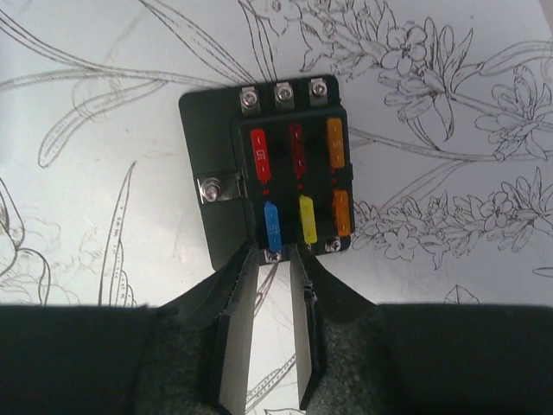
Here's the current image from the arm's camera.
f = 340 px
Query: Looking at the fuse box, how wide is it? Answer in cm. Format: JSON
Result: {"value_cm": 7.0}
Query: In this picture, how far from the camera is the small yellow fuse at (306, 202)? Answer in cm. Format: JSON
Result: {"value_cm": 14.2}
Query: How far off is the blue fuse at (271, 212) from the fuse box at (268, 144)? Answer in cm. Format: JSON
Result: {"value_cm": 2.8}
